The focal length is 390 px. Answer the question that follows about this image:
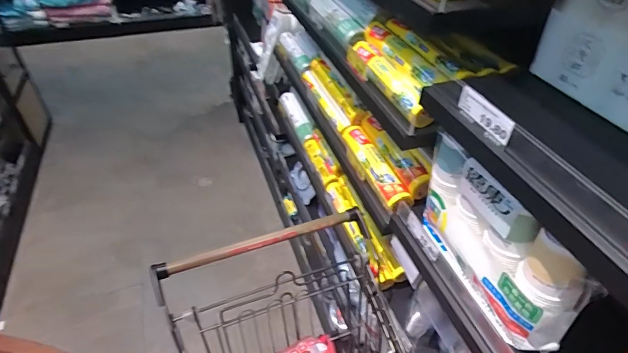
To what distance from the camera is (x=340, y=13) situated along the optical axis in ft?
2.865

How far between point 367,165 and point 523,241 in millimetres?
396

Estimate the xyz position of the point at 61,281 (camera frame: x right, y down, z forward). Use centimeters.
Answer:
(-108.2, 45.1, 167.2)

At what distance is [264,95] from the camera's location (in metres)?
1.869

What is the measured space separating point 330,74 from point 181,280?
3.922 feet

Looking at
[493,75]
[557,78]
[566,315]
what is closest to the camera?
[566,315]

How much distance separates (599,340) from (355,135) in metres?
0.586

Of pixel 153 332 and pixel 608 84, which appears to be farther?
pixel 153 332

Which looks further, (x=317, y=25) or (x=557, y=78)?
(x=317, y=25)

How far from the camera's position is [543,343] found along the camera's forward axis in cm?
53.5

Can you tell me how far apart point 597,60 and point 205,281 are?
1.631m

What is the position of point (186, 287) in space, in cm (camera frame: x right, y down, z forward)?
(-56.8, 49.3, 173.8)

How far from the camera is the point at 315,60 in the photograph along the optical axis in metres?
1.139

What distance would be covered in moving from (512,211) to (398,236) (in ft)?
0.901

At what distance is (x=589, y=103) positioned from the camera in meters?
0.527

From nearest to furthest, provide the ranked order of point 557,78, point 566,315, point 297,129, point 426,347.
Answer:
point 566,315 → point 557,78 → point 426,347 → point 297,129

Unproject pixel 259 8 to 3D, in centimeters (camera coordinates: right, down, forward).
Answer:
(-26.3, -80.8, 187.8)

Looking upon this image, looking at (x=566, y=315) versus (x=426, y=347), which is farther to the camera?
(x=426, y=347)

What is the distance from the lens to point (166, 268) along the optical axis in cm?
77.4

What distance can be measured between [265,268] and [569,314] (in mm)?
1419

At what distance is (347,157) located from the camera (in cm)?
97.0

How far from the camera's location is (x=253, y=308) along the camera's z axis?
0.789 meters

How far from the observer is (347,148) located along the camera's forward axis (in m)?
0.968
